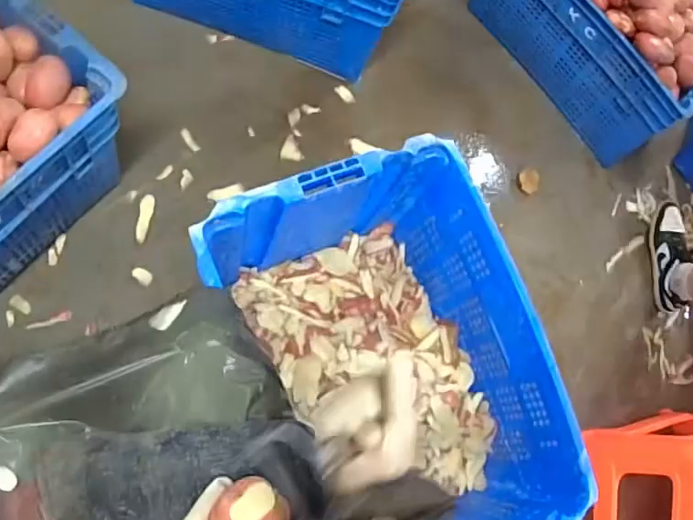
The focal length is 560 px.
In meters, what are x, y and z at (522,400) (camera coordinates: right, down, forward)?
(0.269, 0.206, 0.788)

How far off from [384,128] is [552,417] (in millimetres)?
665

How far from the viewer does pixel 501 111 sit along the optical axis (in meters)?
1.205

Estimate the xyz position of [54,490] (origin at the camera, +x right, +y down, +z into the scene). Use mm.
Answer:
(-239, 206, 405)

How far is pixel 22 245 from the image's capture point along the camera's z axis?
0.752 meters

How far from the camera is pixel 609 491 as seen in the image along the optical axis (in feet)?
2.895

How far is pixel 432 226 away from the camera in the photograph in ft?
2.909

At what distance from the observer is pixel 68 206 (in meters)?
0.795

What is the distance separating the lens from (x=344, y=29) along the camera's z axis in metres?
0.985

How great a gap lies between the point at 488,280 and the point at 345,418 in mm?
440

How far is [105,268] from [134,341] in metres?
0.457

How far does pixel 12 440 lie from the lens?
15.80 inches

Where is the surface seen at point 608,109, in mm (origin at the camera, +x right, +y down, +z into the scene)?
(590, -308, 1099)

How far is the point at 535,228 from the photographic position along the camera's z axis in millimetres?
1131

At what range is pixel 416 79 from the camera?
120.2 cm

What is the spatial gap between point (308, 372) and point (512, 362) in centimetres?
31.5
